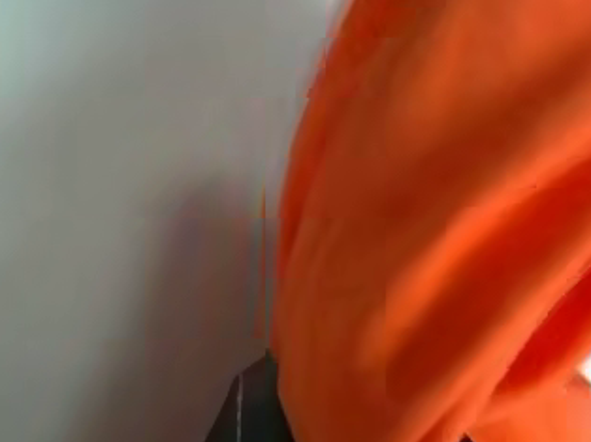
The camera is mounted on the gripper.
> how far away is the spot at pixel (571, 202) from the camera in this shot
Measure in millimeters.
64 mm
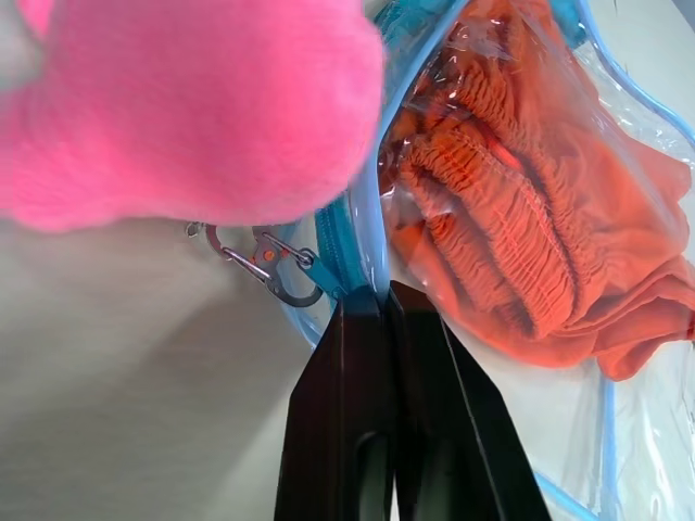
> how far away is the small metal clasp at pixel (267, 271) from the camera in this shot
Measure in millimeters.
117 mm
